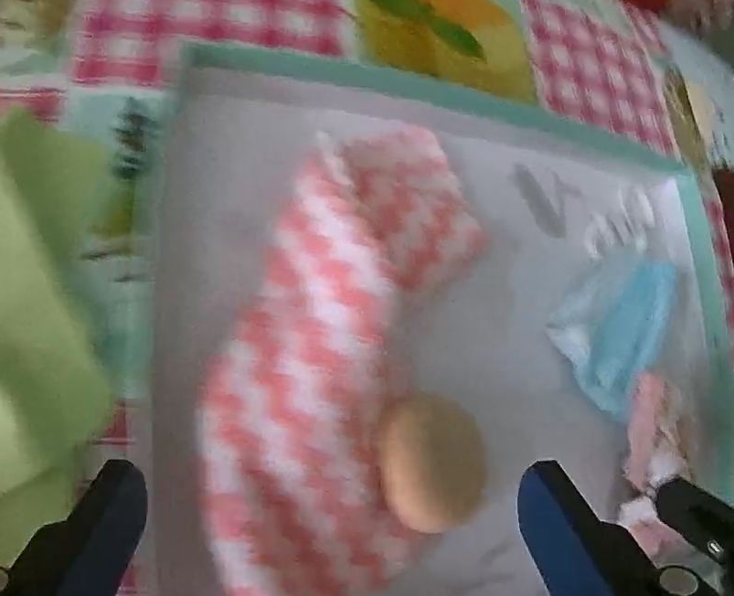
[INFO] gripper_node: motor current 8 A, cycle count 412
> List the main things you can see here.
Shallow box, patterned cloth, tan oval object, blue and clear item, green material, patterned tablecloth, gripper fingers
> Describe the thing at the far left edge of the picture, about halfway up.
It is a piece of light green material, perhaps folded cloth or paper.
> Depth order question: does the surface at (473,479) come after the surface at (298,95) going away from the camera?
No
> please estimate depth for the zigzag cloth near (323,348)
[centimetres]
17.2
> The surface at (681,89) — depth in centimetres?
37.4
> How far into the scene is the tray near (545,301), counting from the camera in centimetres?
25.7
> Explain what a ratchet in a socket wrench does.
It lets the handle swing back freely while driving the fastener in only one direction.
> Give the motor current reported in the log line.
8 A
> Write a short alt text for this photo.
Blurry view of a patterned cloth and small items in a shallow box
